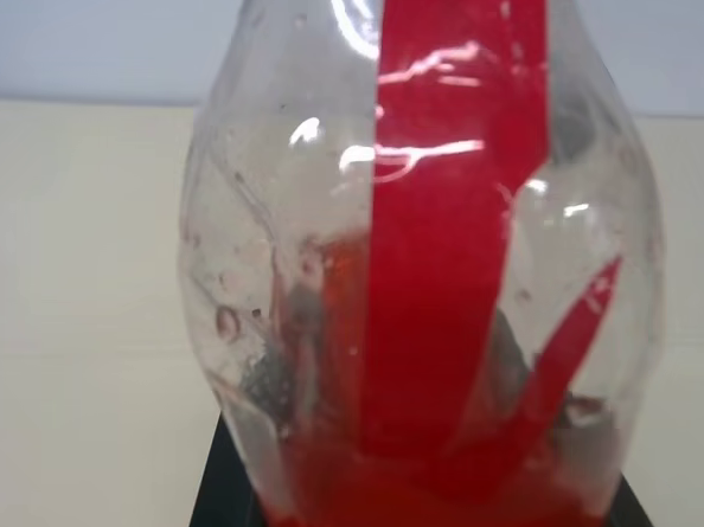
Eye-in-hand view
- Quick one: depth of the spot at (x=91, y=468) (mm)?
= 167
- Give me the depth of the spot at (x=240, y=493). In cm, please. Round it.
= 6
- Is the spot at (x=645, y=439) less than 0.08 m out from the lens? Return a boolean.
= False
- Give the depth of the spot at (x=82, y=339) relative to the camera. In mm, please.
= 223
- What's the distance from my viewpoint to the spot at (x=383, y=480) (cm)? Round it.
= 6
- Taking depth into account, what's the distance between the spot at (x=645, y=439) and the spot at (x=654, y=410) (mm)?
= 18
